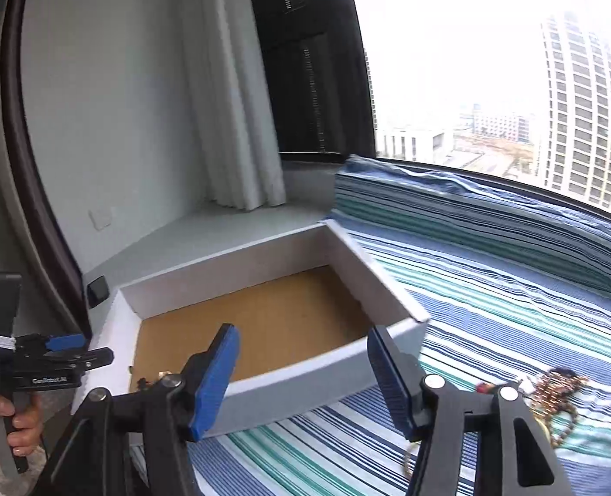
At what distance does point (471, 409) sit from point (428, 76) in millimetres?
796

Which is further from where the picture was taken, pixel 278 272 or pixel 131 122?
pixel 131 122

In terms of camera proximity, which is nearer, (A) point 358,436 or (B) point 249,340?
(A) point 358,436

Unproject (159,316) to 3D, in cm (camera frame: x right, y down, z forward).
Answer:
(-31.0, 14.5, 49.7)

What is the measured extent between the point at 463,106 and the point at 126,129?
1.103 meters

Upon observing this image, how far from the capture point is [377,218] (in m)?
0.702

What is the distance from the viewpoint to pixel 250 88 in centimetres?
72.5

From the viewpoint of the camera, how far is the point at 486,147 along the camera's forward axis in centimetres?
57.0

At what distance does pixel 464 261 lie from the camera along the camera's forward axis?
50.4 cm

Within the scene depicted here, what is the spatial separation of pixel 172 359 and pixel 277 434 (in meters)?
0.233

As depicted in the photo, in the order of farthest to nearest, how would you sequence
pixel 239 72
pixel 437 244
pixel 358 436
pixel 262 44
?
pixel 262 44
pixel 239 72
pixel 437 244
pixel 358 436

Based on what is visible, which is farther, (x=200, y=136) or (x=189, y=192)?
(x=189, y=192)

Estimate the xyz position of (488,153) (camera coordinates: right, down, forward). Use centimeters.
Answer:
(49.6, -26.3, 57.2)

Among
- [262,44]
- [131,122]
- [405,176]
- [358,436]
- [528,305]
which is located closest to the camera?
[358,436]

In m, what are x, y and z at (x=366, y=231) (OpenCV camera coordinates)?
(0.157, -0.044, 0.676)

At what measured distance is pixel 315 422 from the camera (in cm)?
28.5

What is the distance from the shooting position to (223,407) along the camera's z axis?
0.792ft

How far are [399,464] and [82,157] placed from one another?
45.50 inches

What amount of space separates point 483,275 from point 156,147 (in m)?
1.111

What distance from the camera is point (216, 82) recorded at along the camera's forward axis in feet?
2.380

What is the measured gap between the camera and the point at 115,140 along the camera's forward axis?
0.738 meters

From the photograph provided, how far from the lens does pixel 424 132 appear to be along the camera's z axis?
0.676 metres

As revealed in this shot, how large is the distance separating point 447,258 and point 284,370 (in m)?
0.440
